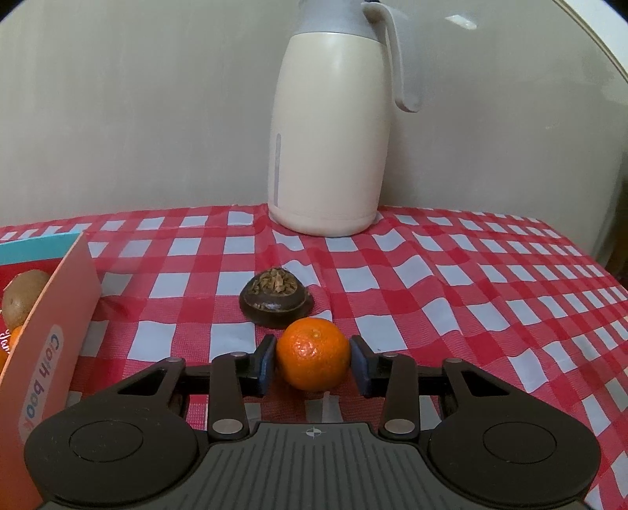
the dark brown mangosteen seen at [276, 302] vs the spot at [214, 59] closest: The dark brown mangosteen seen at [276, 302].
the spot at [446, 234] rearward offset from the small round orange tangerine seen at [314, 359]: 21.0 centimeters.
depth reading for the spot at [286, 338]: 12.6 centimeters.
the spot at [113, 309] distance from viewpoint: 18.2 centimeters.
